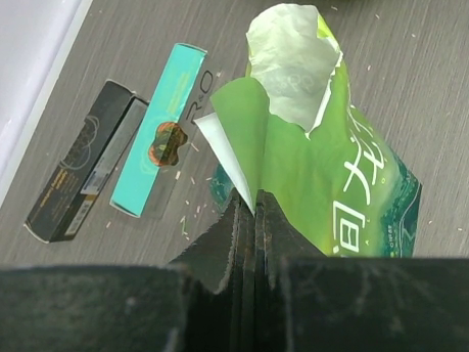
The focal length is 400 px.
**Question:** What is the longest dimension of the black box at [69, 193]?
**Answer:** About 186mm, I think.

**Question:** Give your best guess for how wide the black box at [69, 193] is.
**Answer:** That'd be about 50mm.

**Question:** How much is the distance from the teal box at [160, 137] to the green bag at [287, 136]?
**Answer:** Somewhere around 259mm.

